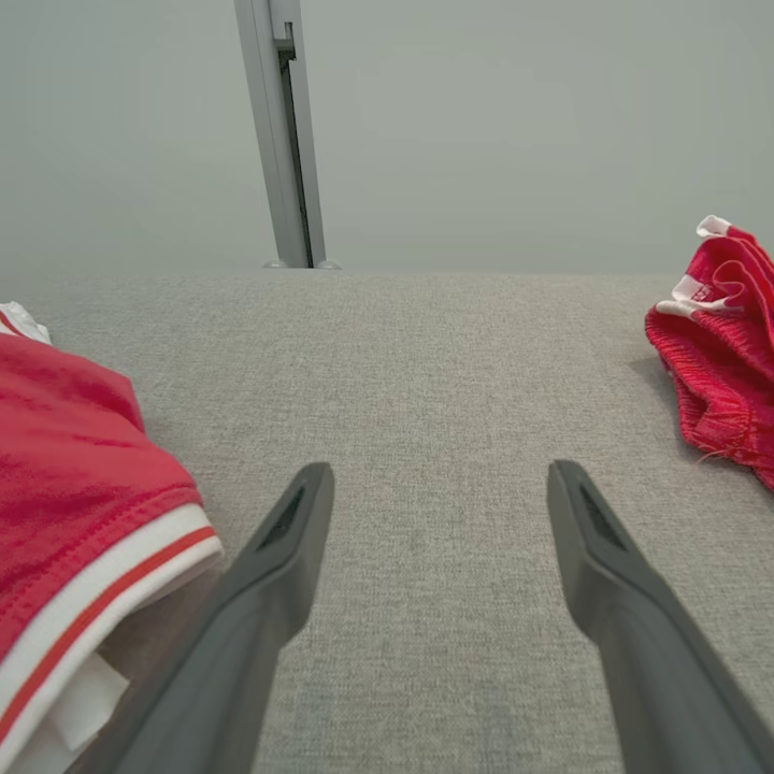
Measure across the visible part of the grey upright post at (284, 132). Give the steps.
Real size ~ 6.6 cm
Opposite edges: (257, 137), (311, 129)
Size in pixels = sqrt((311 - 257)**2 + (137 - 129)**2) = 55 px
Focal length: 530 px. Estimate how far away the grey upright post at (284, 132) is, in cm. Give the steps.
Distance from the camera = focal length * real size / size in pixels = 530 * 6.6 / 55 = 63.6 cm
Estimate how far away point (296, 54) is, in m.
0.578
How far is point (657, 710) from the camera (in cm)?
6.2
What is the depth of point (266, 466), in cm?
20.6
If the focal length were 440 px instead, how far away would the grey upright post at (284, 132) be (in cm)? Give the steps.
Distance from the camera = focal length * real size / size in pixels = 440 * 6.6 / 55 = 52.8 cm
